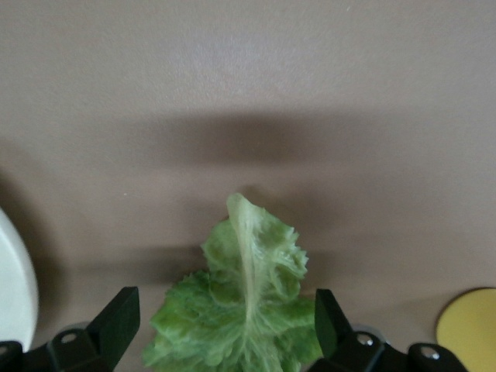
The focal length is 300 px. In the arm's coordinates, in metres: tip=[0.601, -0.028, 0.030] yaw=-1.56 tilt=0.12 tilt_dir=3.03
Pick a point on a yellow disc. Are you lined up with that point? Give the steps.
Yellow disc: pixel (469, 329)
Going straight down, the gripper lands at: (232, 277)
Error right in the picture ~ 0.147 m
Error up in the picture ~ -0.035 m
Picture right, in the arm's axes = (cos(yaw), sin(yaw)) = (cos(-1.56), sin(-1.56)) = (0.011, -1.000)
Picture up, in the arm's axes = (-sin(yaw), cos(yaw)) = (1.000, 0.011)
Move = error right * picture right + error up * picture up = 0.147 * (0.011, -1.000) + (-0.035) * (1.000, 0.011) = (-0.033, -0.147) m
New position = tip + move = (0.601, -0.028) + (-0.033, -0.147) = (0.568, -0.175) m
Length of the move = sqrt((-0.033)**2 + (-0.147)**2) = 0.151 m
Lined up (within 0.02 m)? 0.151 >= 0.02, so no
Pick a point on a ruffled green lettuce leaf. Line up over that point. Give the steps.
Ruffled green lettuce leaf: pixel (241, 311)
Going straight down, the gripper lands at: (232, 277)
Error right in the picture ~ 0.005 m
Error up in the picture ~ -0.024 m
Picture right, in the arm's axes = (cos(yaw), sin(yaw)) = (cos(-1.56), sin(-1.56)) = (0.011, -1.000)
Picture up, in the arm's axes = (-sin(yaw), cos(yaw)) = (1.000, 0.011)
Move = error right * picture right + error up * picture up = 0.005 * (0.011, -1.000) + (-0.024) * (1.000, 0.011) = (-0.024, -0.005) m
New position = tip + move = (0.601, -0.028) + (-0.024, -0.005) = (0.577, -0.033) m
Length of the move = sqrt((-0.024)**2 + (-0.005)**2) = 0.025 m
Lined up to begin with (within 0.02 m)? 0.025 >= 0.02, so no
